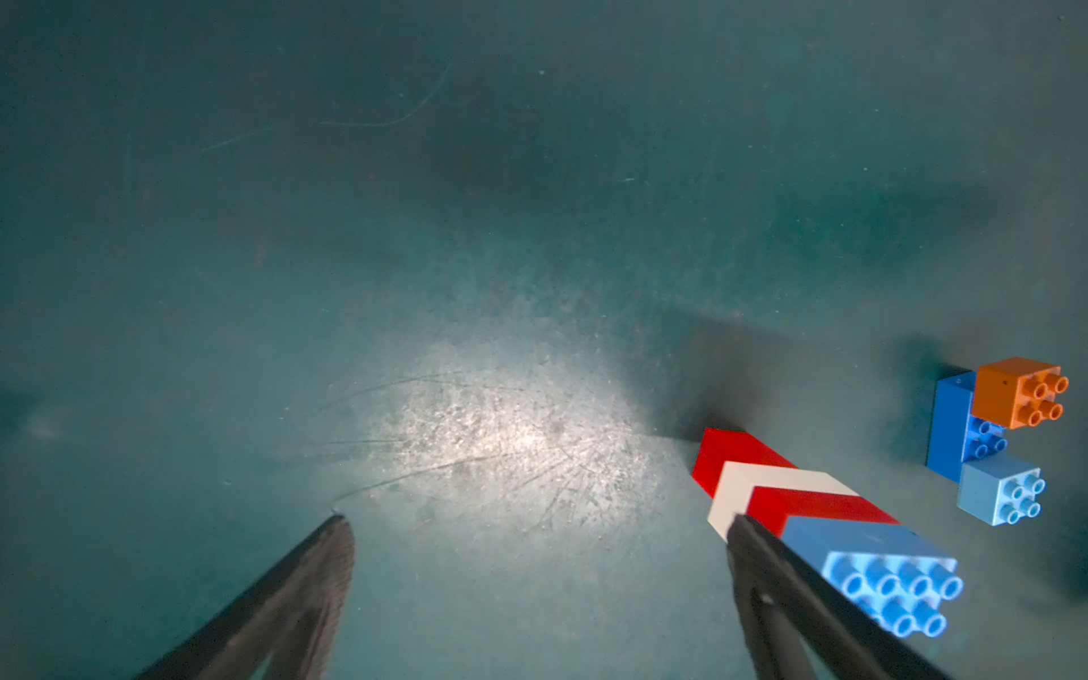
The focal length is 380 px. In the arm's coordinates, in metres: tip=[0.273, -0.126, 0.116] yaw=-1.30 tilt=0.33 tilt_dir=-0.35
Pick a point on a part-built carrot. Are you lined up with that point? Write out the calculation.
Part-built carrot: pixel (818, 511)
Going straight down, the gripper lands at: (499, 393)
Offset right in the image ≈ 0.126 m
Offset up in the image ≈ -0.033 m
Image right, in the arm's axes = (cos(yaw), sin(yaw)) = (cos(-1.30), sin(-1.30)) = (0.267, -0.964)
Image up, in the arm's axes = (-sin(yaw), cos(yaw)) = (0.964, 0.267)
Move = offset right × image right + offset up × image up = 0.126 × (0.267, -0.964) + (-0.033) × (0.964, 0.267) = (0.002, -0.130) m
Target = tip + move = (0.273, -0.126) + (0.002, -0.130) = (0.275, -0.256) m
Length of the move = √(0.002² + (-0.130)²) = 0.130 m
Lined up (within 0.02 m)? 0.130 ≥ 0.02, so no
